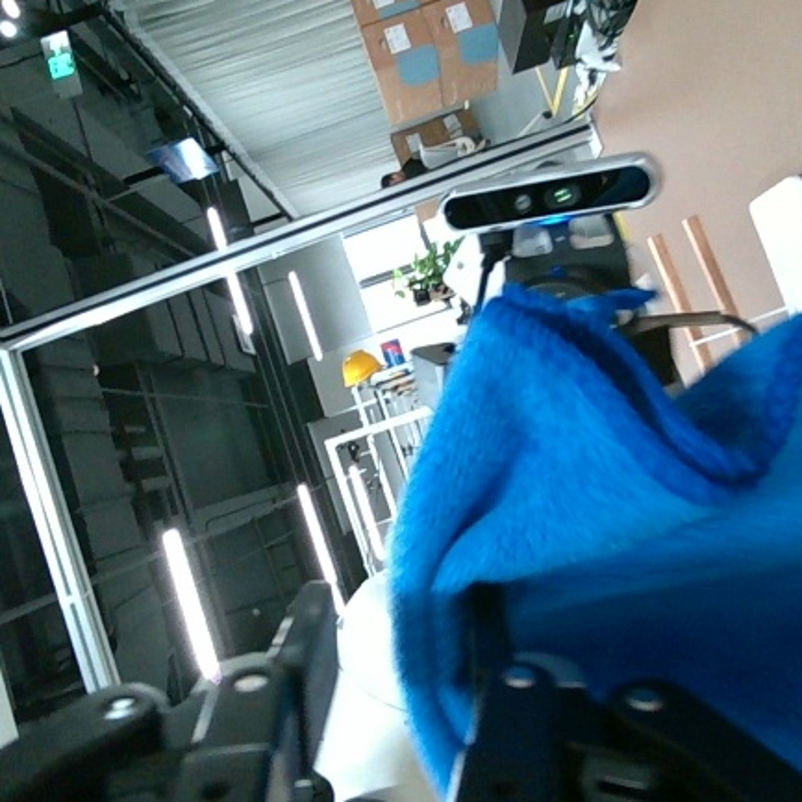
Q: fingertip offset to the towel at (662, 538) in gripper frame? I need it in mm. Roughly is fine. 53 millimetres right, 27 millimetres up and 21 millimetres back, gripper frame.
